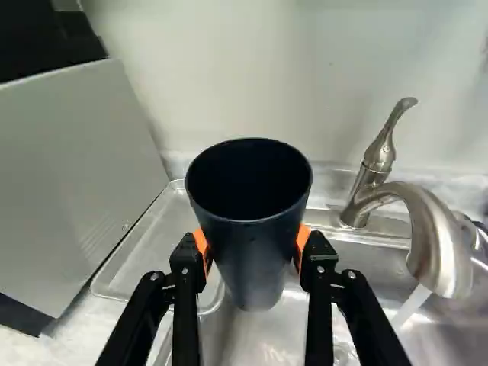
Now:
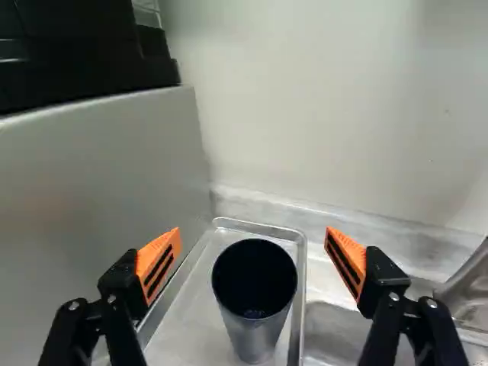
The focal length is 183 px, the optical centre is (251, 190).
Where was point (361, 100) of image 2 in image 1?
[265, 61]
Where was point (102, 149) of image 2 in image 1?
[43, 114]
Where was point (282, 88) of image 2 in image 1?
[202, 55]
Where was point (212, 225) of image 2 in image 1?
[169, 187]
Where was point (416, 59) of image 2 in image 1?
[298, 21]
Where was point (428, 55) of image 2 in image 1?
[306, 16]
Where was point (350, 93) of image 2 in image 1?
[255, 55]
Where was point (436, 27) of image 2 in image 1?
out of view
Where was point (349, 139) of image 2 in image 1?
[264, 97]
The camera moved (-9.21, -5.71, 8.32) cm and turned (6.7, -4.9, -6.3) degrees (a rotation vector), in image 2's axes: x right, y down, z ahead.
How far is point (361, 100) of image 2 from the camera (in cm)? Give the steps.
Same point in image 1: (265, 61)
Lens distortion: small
Without the rotation = (265, 61) rotated by (-6.7, 4.9, 6.3) degrees = (292, 92)
Parallax in x = 292 - 361 = -69 px
Pixels from centre = 292 - 251 = 41 px
Depth = (focal length × move right - pixels from centre × move ahead) / parallax = (183 × (-9.21) - 41 × 8.32) / (-69) = (-1685.43 - 341.12) / (-69) = -2026.55 / (-69) = 29.4 cm
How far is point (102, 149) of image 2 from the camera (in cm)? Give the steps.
Same point in image 1: (43, 114)
Lens distortion: too large to triangulate
Depth by eye ≈ 18.0 cm
